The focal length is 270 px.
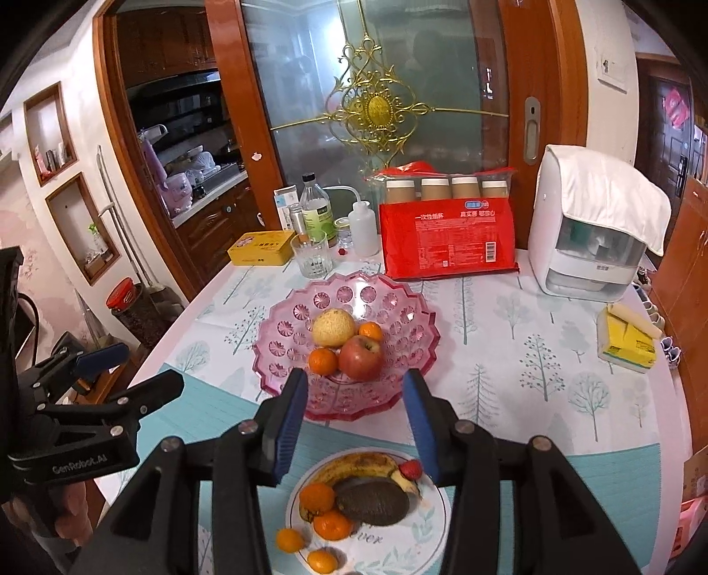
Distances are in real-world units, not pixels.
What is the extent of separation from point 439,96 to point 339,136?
27.0 cm

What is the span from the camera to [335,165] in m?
0.651

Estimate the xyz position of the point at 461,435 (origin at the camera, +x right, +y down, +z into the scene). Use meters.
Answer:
(0.033, 0.041, 0.074)

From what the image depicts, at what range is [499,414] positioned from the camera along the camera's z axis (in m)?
0.322

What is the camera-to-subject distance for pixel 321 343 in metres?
0.417

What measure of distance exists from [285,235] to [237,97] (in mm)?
438

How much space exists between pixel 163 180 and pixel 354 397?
4.513 ft

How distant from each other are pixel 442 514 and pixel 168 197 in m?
1.650

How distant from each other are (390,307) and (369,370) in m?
0.130

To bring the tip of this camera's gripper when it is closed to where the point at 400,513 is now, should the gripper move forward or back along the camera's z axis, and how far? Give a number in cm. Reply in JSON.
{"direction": "forward", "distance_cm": 9.4}

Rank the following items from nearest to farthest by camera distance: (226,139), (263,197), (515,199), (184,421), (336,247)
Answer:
(184,421), (515,199), (336,247), (263,197), (226,139)

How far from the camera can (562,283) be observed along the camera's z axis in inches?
16.95

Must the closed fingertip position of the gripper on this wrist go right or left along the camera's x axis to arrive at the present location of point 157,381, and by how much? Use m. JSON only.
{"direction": "left", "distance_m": 0.116}

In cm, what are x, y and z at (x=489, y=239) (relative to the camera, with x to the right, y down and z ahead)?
(26.5, -13.0, 47.8)

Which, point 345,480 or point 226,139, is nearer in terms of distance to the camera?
point 345,480

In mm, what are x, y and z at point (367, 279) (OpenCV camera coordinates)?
(23, -44, 476)

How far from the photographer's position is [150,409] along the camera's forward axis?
0.109 metres

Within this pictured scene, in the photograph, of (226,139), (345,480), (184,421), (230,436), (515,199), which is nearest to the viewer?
(230,436)

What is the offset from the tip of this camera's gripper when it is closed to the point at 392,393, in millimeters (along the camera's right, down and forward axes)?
(44, 73, 188)

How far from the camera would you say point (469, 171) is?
0.557m

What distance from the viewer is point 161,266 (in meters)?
1.219

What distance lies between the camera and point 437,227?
47.7 cm

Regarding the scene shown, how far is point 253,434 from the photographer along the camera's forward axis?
0.071 metres

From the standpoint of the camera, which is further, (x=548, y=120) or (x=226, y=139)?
(x=226, y=139)

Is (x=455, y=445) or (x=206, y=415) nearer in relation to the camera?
(x=455, y=445)

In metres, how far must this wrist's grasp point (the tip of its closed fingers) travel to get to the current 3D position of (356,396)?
0.250

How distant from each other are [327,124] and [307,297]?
1.483ft
